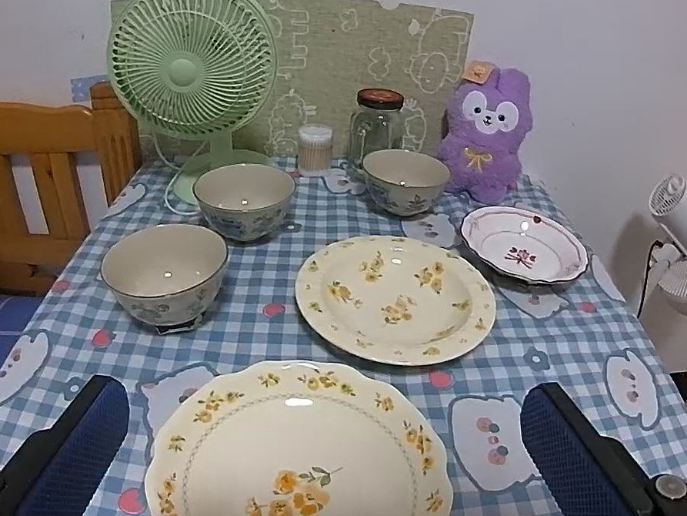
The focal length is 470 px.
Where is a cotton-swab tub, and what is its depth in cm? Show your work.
Pixel: (313, 150)
Endpoints: (315, 125), (315, 172)
Apparent size = 172 − 125 = 47 px
Physical size ≈ 7.6 cm
Distance = focal length × physical size ÷ apparent size = 470 × 7.6 ÷ 47 = 76.0 cm
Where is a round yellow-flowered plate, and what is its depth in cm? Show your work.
Pixel: (393, 300)
Endpoints: (295, 294), (496, 309)
Apparent size = √((496 − 295)² + (309 − 294)²) = 202 px
Physical size ≈ 20.5 cm
Distance = focal length × physical size ÷ apparent size = 470 × 20.5 ÷ 202 = 47.7 cm
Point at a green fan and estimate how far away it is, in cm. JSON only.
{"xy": [192, 84], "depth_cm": 52.1}
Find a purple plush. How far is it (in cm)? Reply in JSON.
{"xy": [485, 138], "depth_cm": 67.9}
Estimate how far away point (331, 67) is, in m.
0.731
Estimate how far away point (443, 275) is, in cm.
52.0
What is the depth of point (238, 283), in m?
0.528
